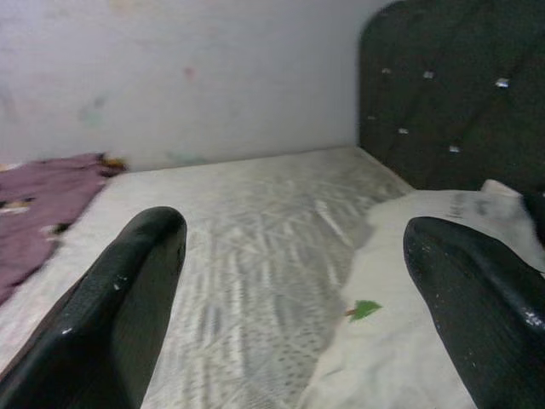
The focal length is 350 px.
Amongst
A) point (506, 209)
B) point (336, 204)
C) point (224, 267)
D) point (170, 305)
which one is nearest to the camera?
point (170, 305)

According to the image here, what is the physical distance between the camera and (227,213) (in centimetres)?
106.0

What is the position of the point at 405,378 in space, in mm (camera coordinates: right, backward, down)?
(144, -377, 192)

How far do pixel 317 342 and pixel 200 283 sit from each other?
300mm

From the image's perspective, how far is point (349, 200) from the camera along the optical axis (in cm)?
106.5

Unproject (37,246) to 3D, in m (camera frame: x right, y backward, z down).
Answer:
(-0.650, -0.944, 0.118)

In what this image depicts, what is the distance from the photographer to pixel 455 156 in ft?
2.873

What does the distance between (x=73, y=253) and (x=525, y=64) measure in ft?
3.664

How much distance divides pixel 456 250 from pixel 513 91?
769 mm

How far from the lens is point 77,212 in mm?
1140

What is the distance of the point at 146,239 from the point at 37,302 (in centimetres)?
85.5

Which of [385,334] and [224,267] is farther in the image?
[224,267]

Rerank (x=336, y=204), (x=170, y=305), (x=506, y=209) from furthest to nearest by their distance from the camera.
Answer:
1. (x=336, y=204)
2. (x=506, y=209)
3. (x=170, y=305)

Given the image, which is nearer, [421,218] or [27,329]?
[421,218]

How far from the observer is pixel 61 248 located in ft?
3.130

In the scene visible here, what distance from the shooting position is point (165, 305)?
8.9cm

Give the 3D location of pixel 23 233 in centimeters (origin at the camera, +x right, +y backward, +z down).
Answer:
(-73.2, -100.7, 8.8)

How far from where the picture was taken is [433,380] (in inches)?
14.35

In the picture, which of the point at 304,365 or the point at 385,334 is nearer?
the point at 385,334

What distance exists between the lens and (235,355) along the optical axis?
1.900ft

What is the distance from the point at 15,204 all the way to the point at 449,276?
4.838 feet

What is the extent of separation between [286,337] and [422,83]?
79.2 centimetres

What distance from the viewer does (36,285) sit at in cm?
81.0
